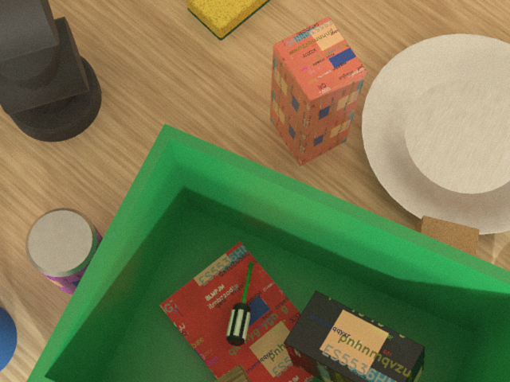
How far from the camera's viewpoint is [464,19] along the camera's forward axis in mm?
1015

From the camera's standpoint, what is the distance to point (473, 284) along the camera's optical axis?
2.384 ft

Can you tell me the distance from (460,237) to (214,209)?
27.2cm

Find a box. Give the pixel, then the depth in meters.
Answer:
(351, 346), 0.771 meters

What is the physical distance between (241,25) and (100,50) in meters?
0.18

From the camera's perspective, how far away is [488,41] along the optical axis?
98.2 centimetres

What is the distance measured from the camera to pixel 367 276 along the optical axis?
864mm

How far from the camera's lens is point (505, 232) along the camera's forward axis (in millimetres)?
926

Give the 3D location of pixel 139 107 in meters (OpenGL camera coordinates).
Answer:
(-0.144, 0.104, -0.976)

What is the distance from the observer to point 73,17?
3.335 feet

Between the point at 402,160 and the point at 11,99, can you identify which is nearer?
the point at 11,99

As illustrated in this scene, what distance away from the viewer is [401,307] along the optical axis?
2.938 feet

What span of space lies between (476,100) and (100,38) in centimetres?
48.1

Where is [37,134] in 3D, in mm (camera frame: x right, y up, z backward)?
(-260, 67, -939)

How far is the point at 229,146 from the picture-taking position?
96.1cm

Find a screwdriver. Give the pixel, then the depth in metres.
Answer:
[241, 314], 0.849 metres

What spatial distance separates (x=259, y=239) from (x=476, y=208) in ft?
0.85

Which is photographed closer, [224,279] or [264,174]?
[264,174]

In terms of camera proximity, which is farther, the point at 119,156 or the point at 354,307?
the point at 119,156
